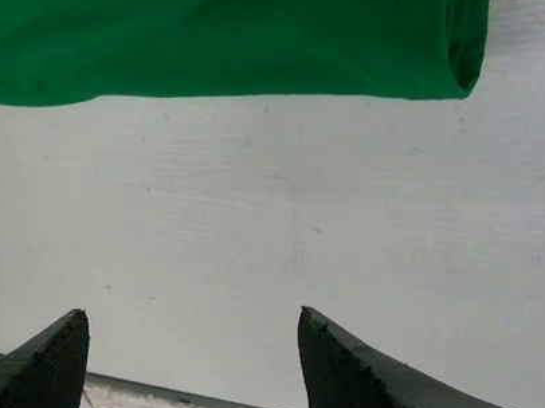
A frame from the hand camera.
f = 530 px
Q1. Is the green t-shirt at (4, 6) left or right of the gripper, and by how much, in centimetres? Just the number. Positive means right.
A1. -8.6

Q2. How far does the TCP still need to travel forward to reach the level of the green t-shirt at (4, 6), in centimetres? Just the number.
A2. 14.9

